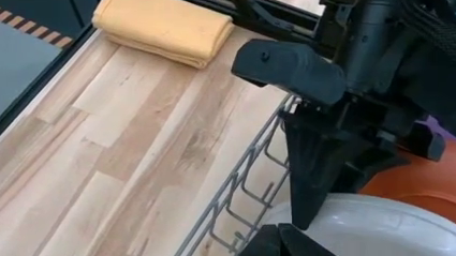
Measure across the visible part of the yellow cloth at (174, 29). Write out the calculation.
True span ≈ 19.6 cm
Endpoints: (100, 3), (221, 46)
Span in pixels = √((221 − 100)² + (46 − 3)²) = 128 px
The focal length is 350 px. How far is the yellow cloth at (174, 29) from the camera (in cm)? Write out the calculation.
Distance from the camera = focal length × true span / span in pixels = 350 × 19.6 / 128 = 53.6 cm
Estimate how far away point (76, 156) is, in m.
0.450
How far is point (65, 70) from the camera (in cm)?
51.3
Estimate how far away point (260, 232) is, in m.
0.099
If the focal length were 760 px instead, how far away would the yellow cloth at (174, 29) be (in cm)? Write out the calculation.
Distance from the camera = focal length × true span / span in pixels = 760 × 19.6 / 128 = 116.4 cm
